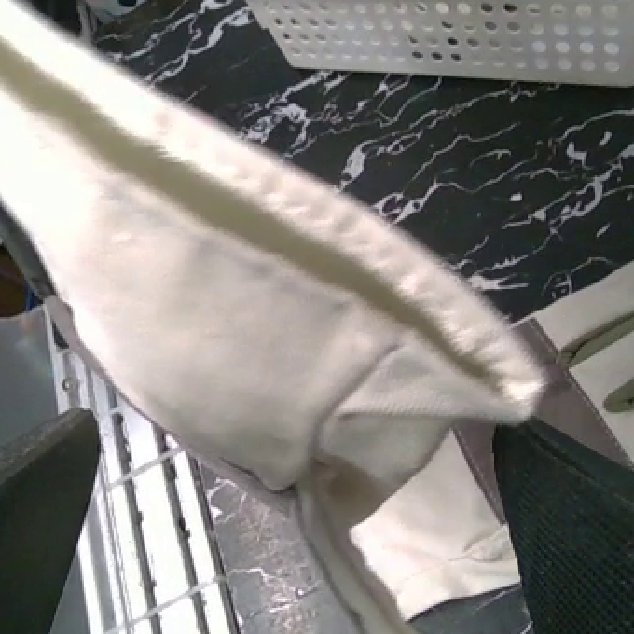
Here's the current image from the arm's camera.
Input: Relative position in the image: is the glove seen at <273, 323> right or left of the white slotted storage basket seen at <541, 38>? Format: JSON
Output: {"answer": "left"}
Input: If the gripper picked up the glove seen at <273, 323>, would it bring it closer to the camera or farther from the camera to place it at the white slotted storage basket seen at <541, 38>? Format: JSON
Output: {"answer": "farther"}
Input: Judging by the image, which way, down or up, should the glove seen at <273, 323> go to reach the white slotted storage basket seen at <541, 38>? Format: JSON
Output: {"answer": "up"}
